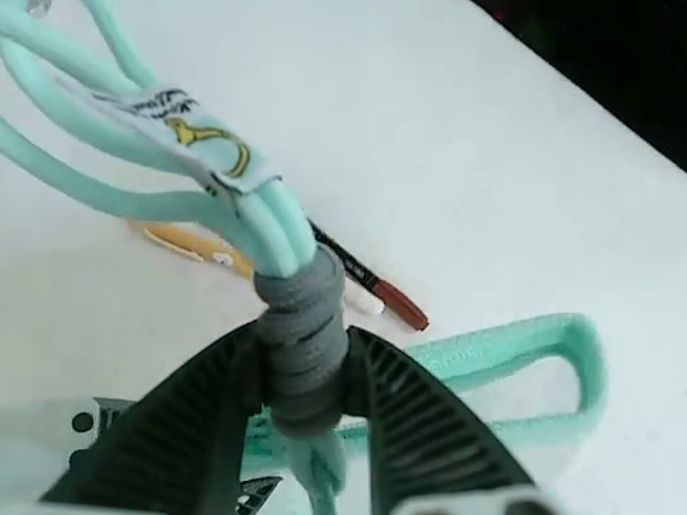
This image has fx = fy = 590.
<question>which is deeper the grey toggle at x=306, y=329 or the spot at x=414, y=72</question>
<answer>spot at x=414, y=72</answer>
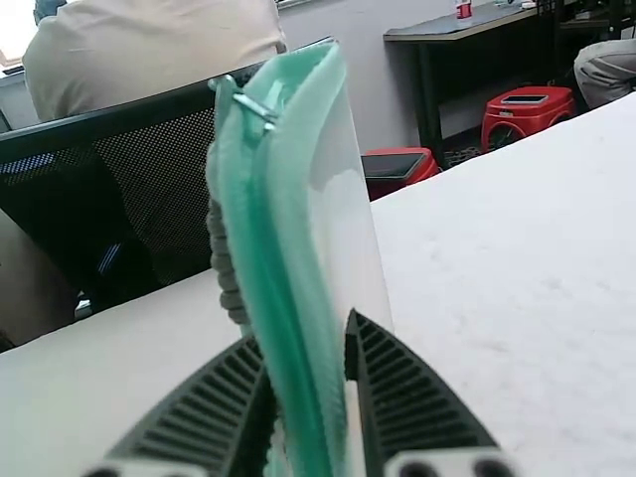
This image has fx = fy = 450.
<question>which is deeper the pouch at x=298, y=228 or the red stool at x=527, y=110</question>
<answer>red stool</answer>
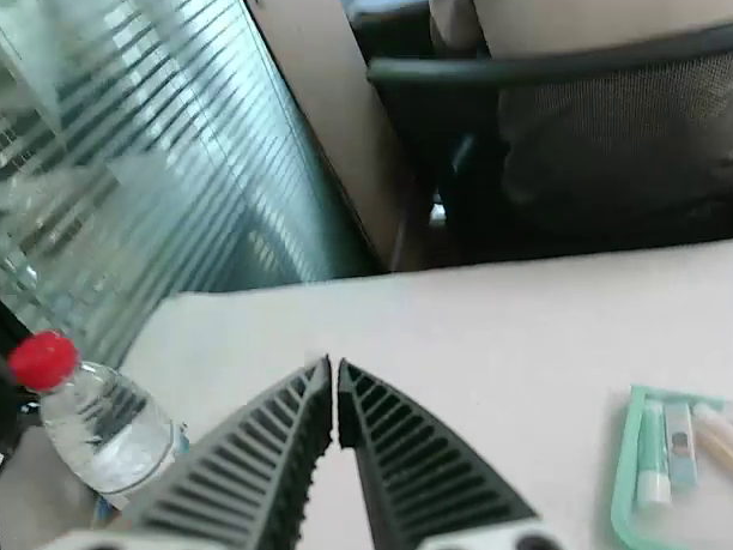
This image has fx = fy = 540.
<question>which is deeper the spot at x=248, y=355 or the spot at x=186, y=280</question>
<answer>spot at x=186, y=280</answer>
